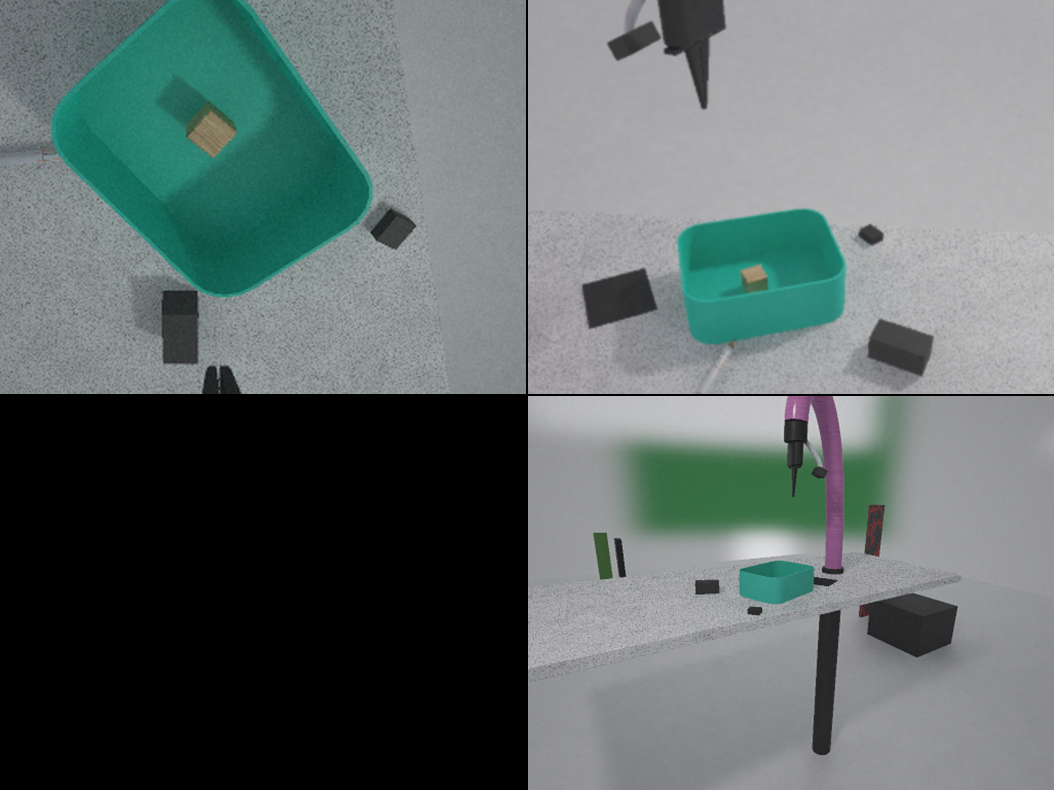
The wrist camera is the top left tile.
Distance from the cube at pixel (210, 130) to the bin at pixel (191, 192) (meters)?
0.081
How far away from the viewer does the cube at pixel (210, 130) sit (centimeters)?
33.2
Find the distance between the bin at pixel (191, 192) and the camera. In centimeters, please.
39.0
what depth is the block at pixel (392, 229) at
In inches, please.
17.2
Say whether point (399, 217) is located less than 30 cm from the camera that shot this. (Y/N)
N
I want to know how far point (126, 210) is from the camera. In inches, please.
12.4
